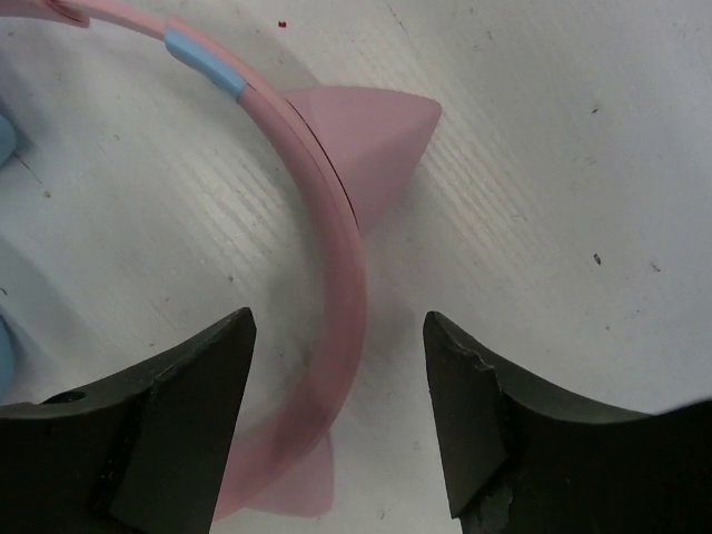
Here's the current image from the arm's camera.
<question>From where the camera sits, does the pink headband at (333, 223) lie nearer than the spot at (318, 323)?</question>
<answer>yes</answer>
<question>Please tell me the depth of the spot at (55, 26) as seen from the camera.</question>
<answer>approximately 13.8 cm</answer>
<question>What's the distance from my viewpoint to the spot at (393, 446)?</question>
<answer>approximately 17.9 cm</answer>
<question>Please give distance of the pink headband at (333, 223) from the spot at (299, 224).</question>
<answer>approximately 2.5 cm</answer>
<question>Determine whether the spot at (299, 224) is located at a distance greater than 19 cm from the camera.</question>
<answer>no</answer>
